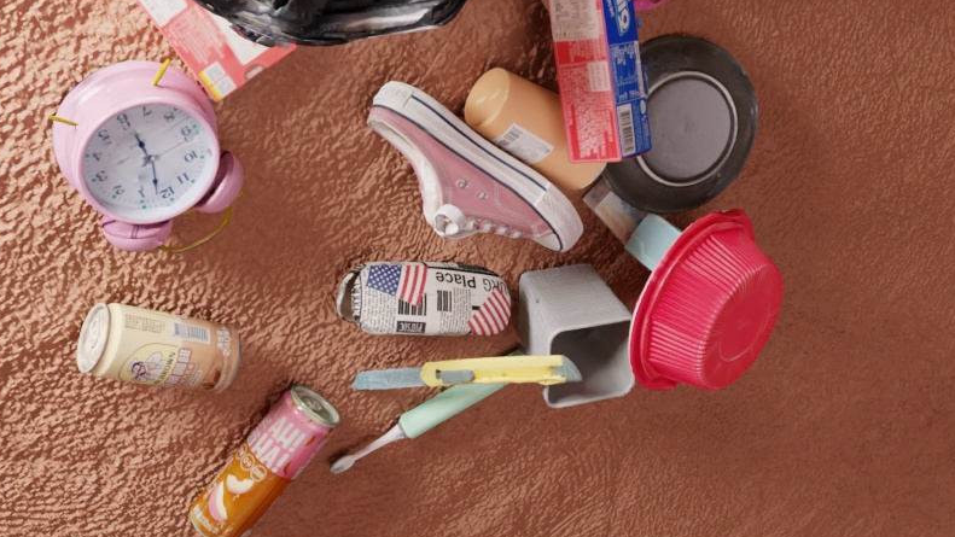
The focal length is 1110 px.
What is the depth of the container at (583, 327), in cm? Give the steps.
Edges: (575, 264), (575, 405)
Real span ≈ 13.7 cm
Span in the image = 405 - 264 = 141 px
Distance = focal length × real span / span in the image = 1110 × 13.7 / 141 = 107.9 cm
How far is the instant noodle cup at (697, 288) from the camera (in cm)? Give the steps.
Edges: (707, 214), (707, 389)
Real span ≈ 16.6 cm
Span in the image = 389 - 214 = 175 px
Distance = focal length × real span / span in the image = 1110 × 16.6 / 175 = 105.3 cm
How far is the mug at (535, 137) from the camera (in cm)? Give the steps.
Edges: (474, 84), (603, 171)
Real span ≈ 13.9 cm
Span in the image = √((603 - 474)² + (171 - 84)²) = 156 px
Distance = focal length × real span / span in the image = 1110 × 13.9 / 156 = 98.9 cm
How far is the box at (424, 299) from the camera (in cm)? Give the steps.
Edges: (336, 296), (511, 301)
Real span ≈ 15.8 cm
Span in the image = √((511 - 336)² + (301 - 296)²) = 175 px
Distance = focal length × real span / span in the image = 1110 × 15.8 / 175 = 100.2 cm
